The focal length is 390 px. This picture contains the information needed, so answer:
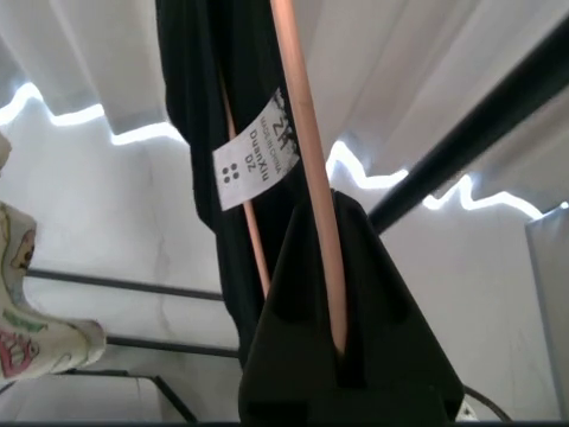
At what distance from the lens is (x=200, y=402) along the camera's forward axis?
987mm

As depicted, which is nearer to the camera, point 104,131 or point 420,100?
point 420,100

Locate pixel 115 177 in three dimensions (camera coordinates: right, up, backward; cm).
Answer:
(-50.5, 10.8, -115.7)

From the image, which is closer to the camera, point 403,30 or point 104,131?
point 403,30

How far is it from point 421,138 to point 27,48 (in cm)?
95.7

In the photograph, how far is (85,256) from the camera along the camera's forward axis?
1.073m

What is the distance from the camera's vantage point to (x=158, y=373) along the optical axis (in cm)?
99.5

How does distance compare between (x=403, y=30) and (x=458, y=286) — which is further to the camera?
(x=458, y=286)

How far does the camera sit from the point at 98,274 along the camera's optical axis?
106.0cm

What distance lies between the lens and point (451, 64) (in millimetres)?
670

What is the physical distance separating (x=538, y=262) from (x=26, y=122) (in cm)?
169.0

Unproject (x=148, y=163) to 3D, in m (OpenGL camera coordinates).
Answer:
(-0.415, 0.153, -1.183)

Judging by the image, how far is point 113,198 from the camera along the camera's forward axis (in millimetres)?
1137

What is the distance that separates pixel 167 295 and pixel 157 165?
398 mm

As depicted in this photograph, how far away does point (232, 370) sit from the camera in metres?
1.021

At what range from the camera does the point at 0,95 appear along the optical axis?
1.112 m

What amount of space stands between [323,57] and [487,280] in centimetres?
93.9

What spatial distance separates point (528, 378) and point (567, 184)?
593mm

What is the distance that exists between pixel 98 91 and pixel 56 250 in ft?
1.475

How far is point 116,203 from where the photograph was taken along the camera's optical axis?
113.4 centimetres

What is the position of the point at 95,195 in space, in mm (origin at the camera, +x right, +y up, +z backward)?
(-554, 53, -1133)
